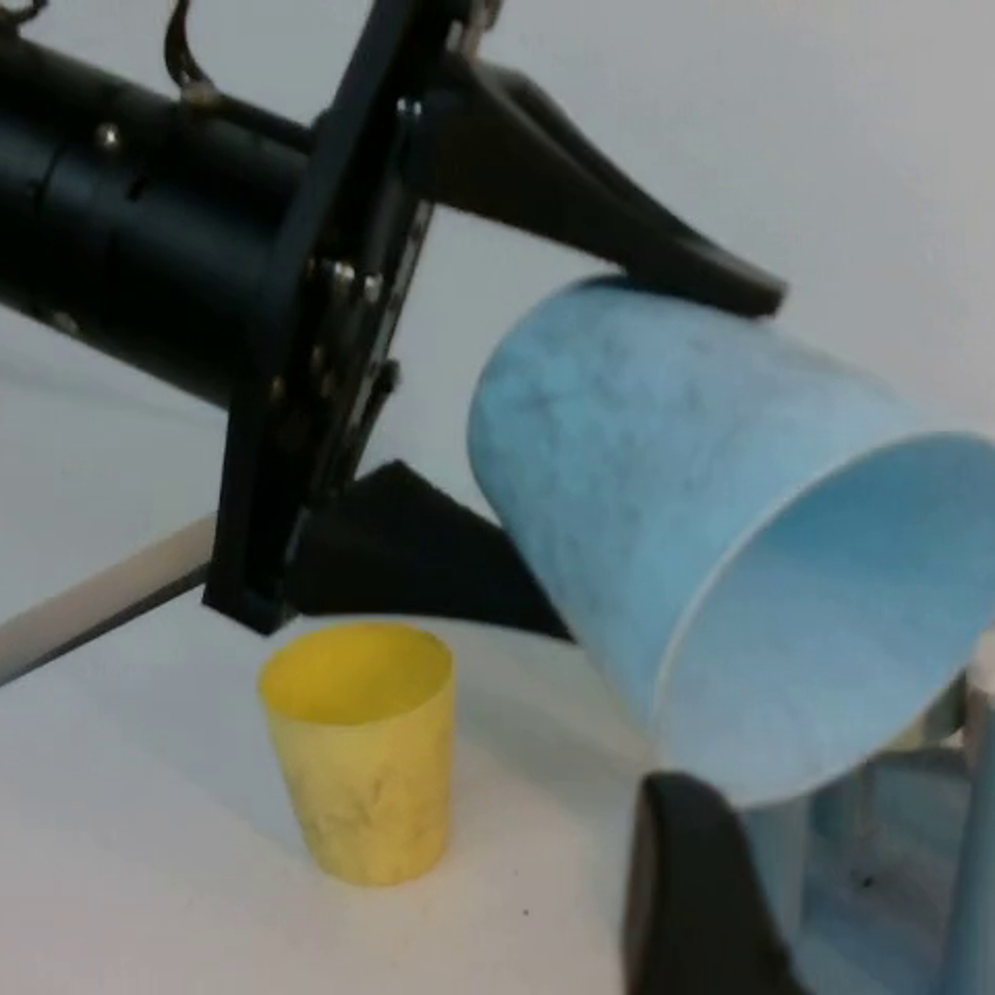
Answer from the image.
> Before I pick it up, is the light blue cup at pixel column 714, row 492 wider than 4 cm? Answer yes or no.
yes
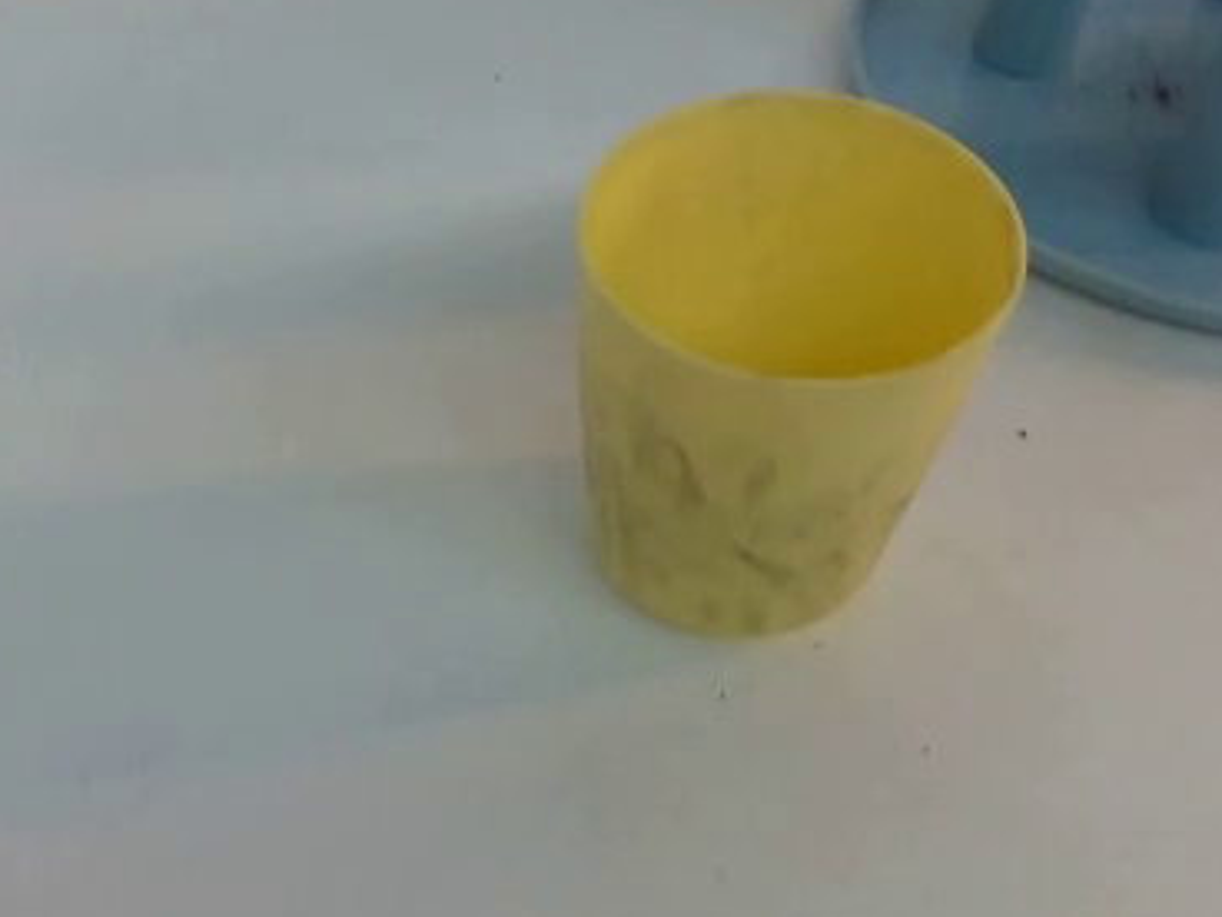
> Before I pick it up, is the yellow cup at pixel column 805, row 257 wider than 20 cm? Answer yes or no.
no
